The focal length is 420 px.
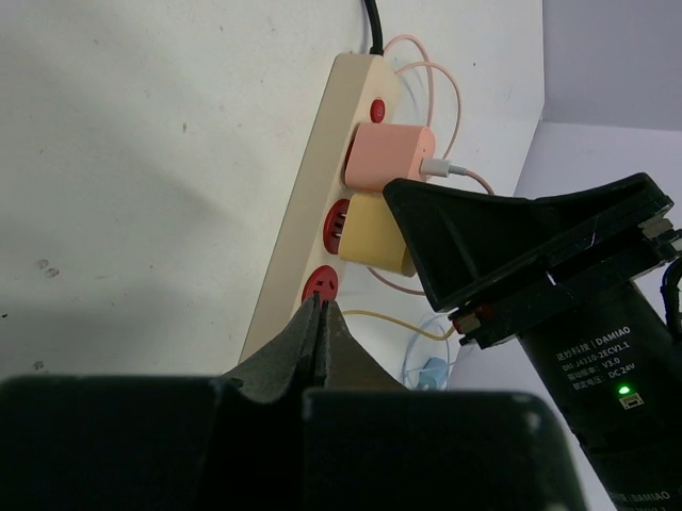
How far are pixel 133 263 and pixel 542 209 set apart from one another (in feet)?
0.602

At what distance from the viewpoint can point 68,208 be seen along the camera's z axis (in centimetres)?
16.1

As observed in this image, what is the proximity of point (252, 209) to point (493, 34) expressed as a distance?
432 millimetres

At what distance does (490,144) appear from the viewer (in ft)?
1.977

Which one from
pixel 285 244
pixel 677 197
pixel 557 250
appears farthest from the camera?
pixel 677 197

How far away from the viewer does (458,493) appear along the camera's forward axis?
2.9 cm

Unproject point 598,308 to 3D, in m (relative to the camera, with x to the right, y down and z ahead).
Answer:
(0.106, 0.021, 0.170)

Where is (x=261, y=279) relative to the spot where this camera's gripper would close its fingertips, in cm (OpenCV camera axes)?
(-4.3, -0.4, 11.5)

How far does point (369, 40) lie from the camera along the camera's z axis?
0.297 metres

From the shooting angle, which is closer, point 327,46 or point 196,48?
point 196,48

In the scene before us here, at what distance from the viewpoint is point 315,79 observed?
0.260 meters

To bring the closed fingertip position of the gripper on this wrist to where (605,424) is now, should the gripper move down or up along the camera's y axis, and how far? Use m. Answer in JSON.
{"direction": "down", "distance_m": 0.049}

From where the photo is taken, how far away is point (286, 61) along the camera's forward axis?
0.236 meters

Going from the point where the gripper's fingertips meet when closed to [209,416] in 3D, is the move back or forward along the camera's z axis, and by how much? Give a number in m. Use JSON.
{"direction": "back", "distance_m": 0.114}

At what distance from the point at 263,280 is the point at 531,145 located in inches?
33.31

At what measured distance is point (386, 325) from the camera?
449mm

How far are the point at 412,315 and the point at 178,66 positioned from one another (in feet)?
1.304

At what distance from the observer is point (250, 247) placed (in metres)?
0.249

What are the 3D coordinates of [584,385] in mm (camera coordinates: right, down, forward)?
(101, 53, 170)

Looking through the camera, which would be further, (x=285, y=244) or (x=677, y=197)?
(x=677, y=197)

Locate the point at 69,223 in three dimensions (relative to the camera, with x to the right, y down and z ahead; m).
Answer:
(-0.106, -0.014, 0.162)

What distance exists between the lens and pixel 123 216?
7.07 inches

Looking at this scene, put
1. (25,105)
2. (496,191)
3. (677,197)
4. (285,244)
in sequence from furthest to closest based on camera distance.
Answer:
(677,197) > (496,191) > (285,244) > (25,105)

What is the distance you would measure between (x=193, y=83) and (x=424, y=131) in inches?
4.94

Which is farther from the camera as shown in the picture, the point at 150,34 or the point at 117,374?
the point at 117,374

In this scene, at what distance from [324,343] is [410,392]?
68mm

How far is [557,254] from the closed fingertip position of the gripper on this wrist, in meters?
0.098
